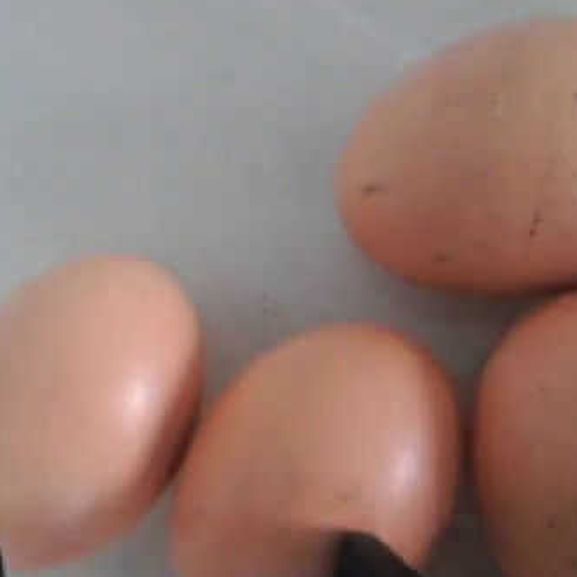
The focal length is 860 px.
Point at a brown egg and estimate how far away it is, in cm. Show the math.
Position in the image: (548, 151)
Opposite edges: (530, 22), (547, 288)
Size in pixels = √((547 - 530)² + (288 - 22)²) = 267 px
Actual size ≈ 3.7 cm
Distance from the camera = focal length × actual size / size in pixels = 860 × 3.7 / 267 = 11.9 cm
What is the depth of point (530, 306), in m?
0.15
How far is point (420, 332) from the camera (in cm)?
16.1
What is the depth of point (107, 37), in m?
0.18
